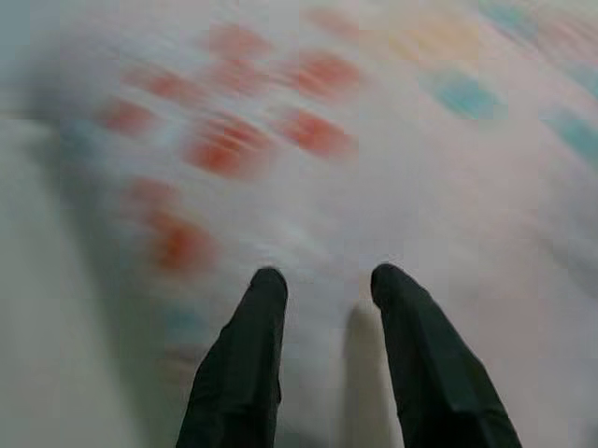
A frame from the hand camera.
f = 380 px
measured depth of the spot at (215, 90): 16.5 centimetres
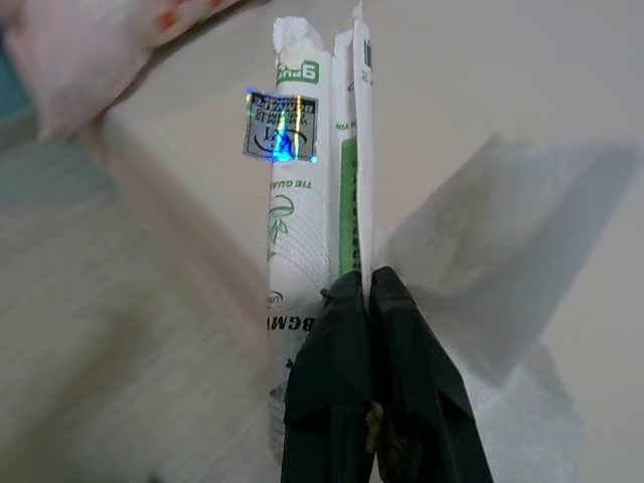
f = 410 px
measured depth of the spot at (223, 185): 41.7 centimetres
